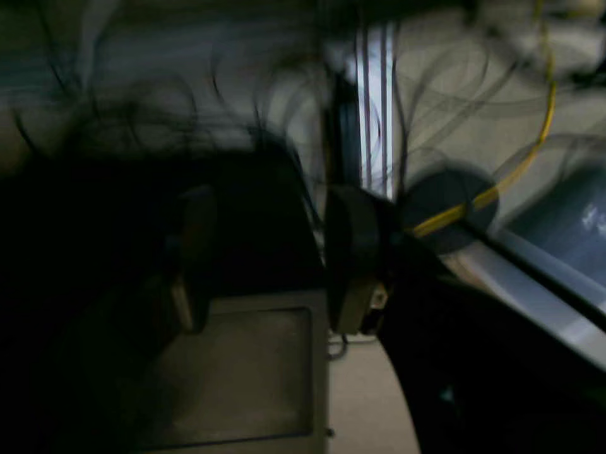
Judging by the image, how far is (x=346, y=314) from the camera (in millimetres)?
91

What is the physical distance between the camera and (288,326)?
248mm

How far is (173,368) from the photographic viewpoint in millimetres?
260

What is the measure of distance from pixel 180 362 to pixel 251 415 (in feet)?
0.260

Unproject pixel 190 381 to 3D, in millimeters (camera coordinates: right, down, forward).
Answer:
(-89, 123, 265)

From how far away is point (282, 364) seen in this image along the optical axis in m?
0.264

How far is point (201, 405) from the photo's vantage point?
276mm

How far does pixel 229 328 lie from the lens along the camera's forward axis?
246 mm

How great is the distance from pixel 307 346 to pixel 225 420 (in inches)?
4.15

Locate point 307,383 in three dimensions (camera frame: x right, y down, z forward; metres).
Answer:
(0.003, 0.126, 0.274)

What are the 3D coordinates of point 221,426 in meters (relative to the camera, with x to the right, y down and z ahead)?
(-0.070, 0.172, 0.287)

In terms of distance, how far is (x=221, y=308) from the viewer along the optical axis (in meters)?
0.229

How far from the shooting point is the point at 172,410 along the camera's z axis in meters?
0.277

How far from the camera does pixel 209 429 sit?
0.288 m
